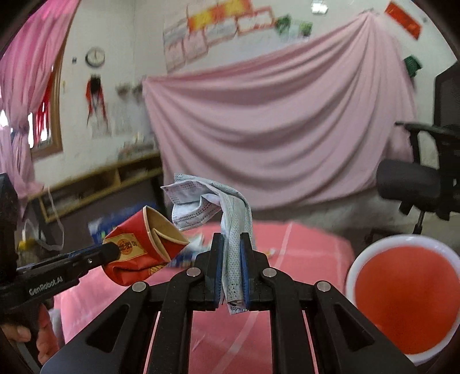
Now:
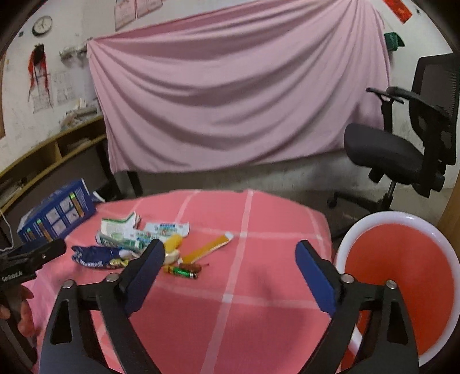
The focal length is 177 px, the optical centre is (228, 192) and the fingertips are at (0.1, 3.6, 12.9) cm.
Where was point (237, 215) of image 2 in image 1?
[279, 238]
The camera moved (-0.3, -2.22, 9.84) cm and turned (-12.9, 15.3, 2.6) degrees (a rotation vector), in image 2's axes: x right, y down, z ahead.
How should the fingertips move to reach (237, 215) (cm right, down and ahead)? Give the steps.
Match in image 1: (279, 238)
Lens distortion: too large to triangulate
Estimated depth ~ 25.6 cm
Right of the camera ~ 1.2 cm
Down from the camera ~ 3.5 cm
From the fingertips = (right, down, depth) - fingertips = (1.2, 3.5, 25.6) - (0.1, 3.6, 12.9) = (1.1, -0.1, 12.7) cm
Between the fingers? no
